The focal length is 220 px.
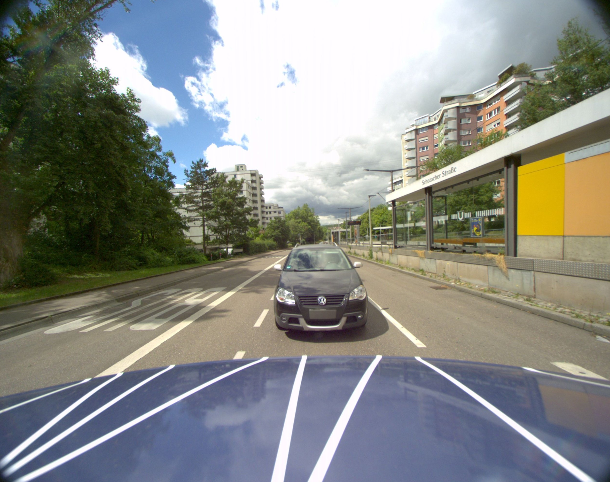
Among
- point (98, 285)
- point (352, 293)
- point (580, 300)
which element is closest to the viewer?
point (352, 293)

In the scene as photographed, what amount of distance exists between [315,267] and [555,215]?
5.11m

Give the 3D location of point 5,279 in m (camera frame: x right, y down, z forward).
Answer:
(-10.67, 1.38, 7.80)

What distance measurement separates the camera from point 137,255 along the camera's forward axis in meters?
16.9

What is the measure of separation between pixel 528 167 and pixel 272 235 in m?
46.8

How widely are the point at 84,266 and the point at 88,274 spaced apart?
97cm

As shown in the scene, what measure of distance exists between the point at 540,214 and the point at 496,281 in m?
1.95

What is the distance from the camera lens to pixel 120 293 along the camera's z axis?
7684mm

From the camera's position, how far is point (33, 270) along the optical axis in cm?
821

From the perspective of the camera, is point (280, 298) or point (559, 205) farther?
point (559, 205)

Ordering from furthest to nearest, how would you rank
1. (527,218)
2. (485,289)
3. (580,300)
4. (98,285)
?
(98,285)
(485,289)
(527,218)
(580,300)

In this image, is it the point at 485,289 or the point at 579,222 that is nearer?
the point at 579,222

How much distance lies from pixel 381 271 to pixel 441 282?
4.11 metres

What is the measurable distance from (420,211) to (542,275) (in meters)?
54.8

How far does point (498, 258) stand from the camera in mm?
5725

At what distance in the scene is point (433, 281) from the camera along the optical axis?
313 inches

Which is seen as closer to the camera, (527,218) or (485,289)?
(527,218)

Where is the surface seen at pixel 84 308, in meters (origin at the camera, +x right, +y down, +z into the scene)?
(-5.93, 1.82, 5.89)

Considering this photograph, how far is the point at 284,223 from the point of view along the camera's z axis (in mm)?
51106

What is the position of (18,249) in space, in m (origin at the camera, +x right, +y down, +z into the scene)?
(-10.39, 0.31, 7.98)

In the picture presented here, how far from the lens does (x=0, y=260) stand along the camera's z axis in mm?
8453

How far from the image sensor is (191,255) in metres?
19.4

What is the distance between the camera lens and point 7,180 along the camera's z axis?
7.09 m
